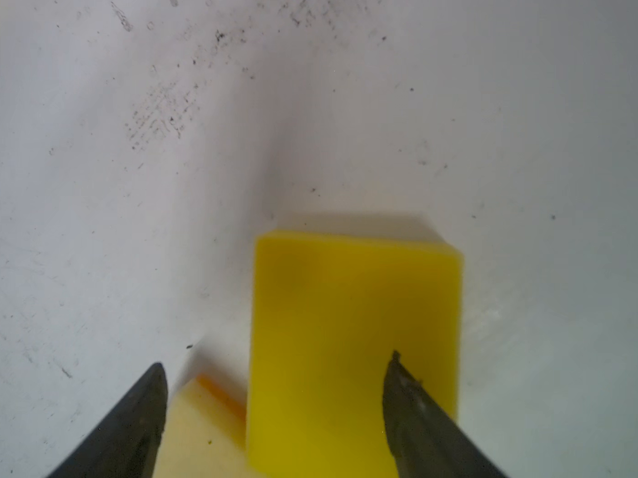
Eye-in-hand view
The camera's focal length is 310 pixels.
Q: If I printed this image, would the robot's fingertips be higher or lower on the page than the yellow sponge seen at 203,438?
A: higher
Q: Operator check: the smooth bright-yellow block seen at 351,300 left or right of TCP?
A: right
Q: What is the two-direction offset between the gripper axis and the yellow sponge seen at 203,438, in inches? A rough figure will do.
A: left 1 inch, down 2 inches
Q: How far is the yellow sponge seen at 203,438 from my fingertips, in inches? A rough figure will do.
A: about 2 inches
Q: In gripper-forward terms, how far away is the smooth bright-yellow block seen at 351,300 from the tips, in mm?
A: about 15 millimetres
